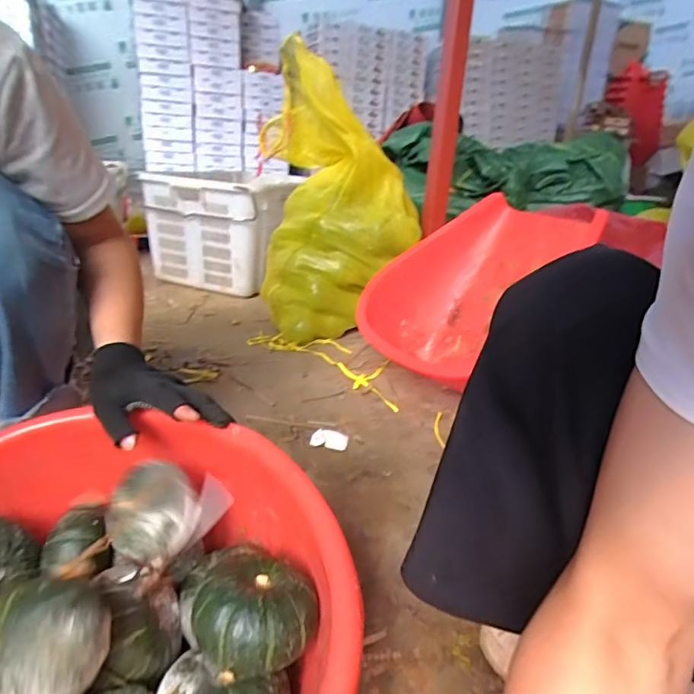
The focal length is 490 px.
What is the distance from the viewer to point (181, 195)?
1.449 metres

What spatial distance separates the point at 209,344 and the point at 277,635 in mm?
872

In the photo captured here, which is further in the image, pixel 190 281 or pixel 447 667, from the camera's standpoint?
pixel 190 281

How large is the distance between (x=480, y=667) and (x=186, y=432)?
0.377m

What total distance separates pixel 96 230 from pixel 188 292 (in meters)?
0.931

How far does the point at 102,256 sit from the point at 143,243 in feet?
4.907

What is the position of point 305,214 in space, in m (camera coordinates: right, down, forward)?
(-0.101, -0.321, 1.204)

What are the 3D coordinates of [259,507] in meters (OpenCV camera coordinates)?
(-0.092, 0.167, 0.516)

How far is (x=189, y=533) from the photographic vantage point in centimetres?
47.1

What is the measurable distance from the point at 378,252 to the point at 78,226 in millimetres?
740

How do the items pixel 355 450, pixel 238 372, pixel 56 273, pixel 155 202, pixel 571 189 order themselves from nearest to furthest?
pixel 56 273 → pixel 355 450 → pixel 238 372 → pixel 155 202 → pixel 571 189

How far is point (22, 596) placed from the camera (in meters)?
0.369

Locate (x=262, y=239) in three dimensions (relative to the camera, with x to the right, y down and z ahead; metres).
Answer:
(-0.249, -0.318, 1.463)

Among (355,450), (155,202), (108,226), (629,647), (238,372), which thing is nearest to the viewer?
(629,647)

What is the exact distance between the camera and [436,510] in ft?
1.157

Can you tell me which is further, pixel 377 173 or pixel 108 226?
pixel 377 173

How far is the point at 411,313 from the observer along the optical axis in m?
1.096

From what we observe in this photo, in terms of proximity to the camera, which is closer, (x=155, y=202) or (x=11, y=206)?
(x=11, y=206)

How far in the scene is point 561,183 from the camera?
79.32 inches

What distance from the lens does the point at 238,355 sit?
1.127m

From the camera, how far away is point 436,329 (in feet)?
3.634

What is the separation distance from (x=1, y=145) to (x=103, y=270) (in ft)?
0.523

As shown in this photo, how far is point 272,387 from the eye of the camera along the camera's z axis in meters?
1.004
